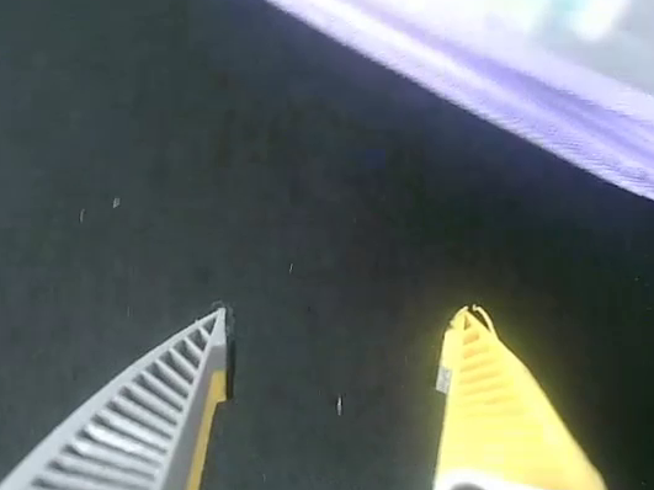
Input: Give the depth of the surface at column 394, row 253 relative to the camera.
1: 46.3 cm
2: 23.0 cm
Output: 2
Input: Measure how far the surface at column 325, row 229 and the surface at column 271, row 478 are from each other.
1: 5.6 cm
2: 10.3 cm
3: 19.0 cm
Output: 2
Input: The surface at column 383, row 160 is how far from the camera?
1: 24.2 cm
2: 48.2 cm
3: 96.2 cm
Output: 1
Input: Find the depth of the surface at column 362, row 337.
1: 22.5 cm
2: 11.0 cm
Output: 1
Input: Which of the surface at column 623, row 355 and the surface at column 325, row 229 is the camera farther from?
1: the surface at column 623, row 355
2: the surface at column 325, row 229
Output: 2
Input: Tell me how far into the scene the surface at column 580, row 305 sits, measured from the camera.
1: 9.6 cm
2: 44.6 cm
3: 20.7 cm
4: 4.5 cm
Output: 3
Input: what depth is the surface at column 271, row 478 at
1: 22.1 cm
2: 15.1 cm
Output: 1
